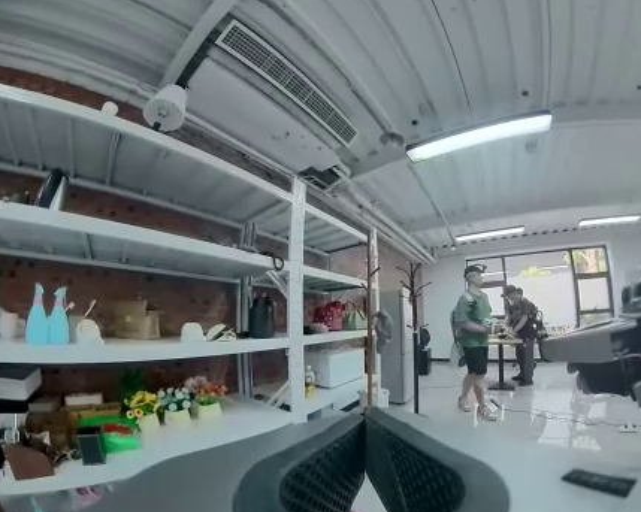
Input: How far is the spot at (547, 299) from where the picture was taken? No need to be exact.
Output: The spot at (547, 299) sits about 3.5 metres away.
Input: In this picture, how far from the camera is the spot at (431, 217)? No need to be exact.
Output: The camera is 3.7 metres from the spot at (431, 217).
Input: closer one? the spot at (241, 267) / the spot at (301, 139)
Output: The spot at (241, 267).
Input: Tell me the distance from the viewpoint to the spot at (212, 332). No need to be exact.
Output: About 1.0 metres.
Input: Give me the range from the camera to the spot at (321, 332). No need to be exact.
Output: About 1.5 metres.
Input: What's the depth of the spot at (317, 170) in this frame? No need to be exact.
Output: 2.4 metres from the camera.
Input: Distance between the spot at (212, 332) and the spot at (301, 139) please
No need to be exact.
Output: I get 1.6 metres.
